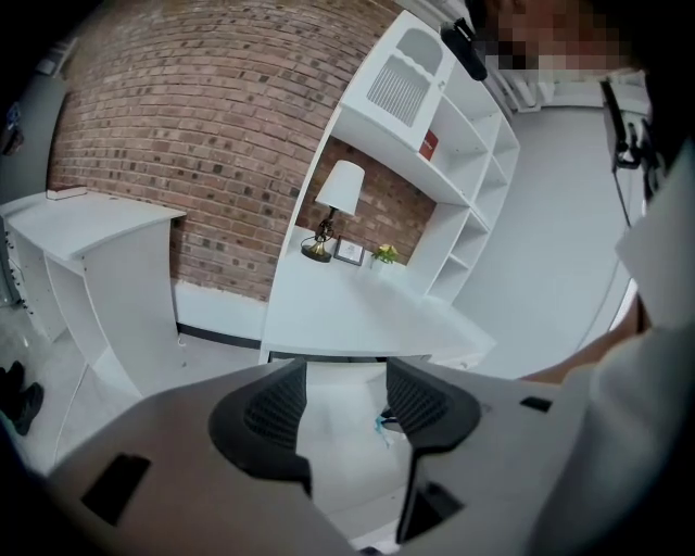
From the viewpoint of this photo, the surface at <338, 332> is 29.8 cm away.
The scene depth at the surface at <222, 320> is 85.1 cm.
A string stretched from the surface at <222, 320> to the surface at <482, 239> would measure 164.7 cm.
The segment joining the surface at <357, 220> and the surface at <315, 373> has a length of 74.1 cm.
Along the camera's viewing axis, the surface at <357, 220> is 85.2 cm out.
From the lens, the surface at <315, 373> is about 34.6 cm away.
